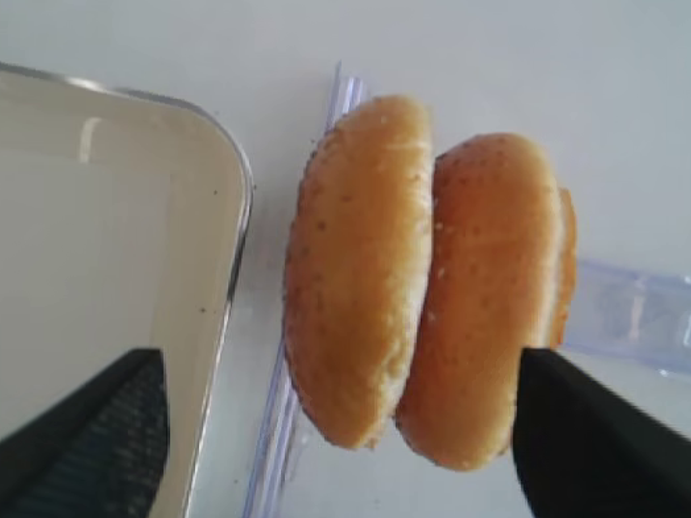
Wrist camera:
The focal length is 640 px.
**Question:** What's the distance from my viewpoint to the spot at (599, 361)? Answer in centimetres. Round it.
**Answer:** 24

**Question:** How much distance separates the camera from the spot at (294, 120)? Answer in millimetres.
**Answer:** 235

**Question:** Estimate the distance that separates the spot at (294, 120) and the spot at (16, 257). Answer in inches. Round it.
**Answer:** 4

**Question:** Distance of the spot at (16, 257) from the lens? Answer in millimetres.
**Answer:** 237

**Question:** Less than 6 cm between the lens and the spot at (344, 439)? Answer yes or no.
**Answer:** No

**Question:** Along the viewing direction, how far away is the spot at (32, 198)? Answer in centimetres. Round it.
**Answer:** 23

